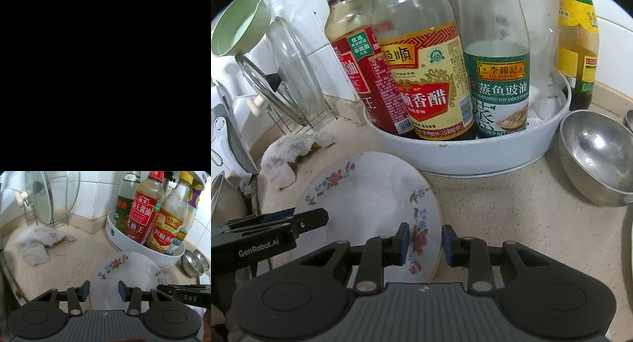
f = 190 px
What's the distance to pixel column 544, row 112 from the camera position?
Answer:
About 21.4 centimeters.
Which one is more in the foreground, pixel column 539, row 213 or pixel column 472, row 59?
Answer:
Pixel column 472, row 59.
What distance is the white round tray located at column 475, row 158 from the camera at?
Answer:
About 17.3 centimeters.
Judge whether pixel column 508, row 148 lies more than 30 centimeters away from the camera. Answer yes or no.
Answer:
No.
